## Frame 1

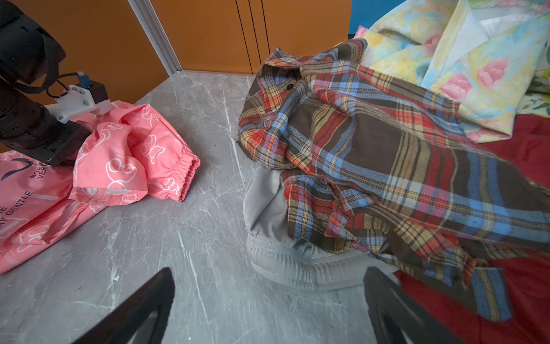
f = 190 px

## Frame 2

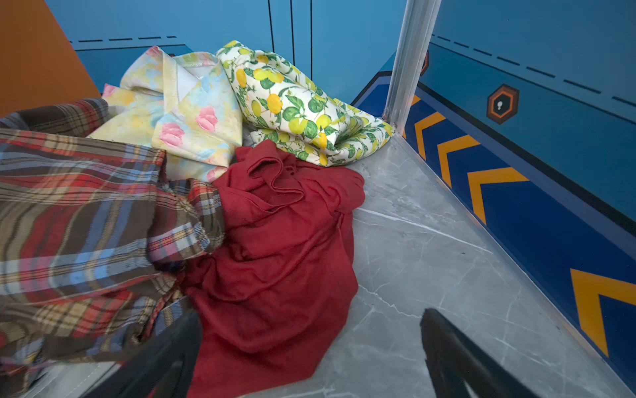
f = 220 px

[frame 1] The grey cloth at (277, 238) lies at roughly 203 millimeters from the camera.
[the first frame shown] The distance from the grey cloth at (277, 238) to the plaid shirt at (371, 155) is 119 millimeters.
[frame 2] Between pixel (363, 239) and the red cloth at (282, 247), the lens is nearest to the red cloth at (282, 247).
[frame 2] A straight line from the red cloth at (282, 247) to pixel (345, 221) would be 76 millimeters long.
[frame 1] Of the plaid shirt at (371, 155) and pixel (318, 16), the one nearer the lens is the plaid shirt at (371, 155).
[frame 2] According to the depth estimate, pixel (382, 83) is 505 millimeters from the camera.
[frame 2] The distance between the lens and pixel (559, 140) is 245 millimeters.
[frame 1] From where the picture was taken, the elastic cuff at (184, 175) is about 318 millimeters away.
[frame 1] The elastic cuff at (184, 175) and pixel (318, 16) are 426 millimeters apart.
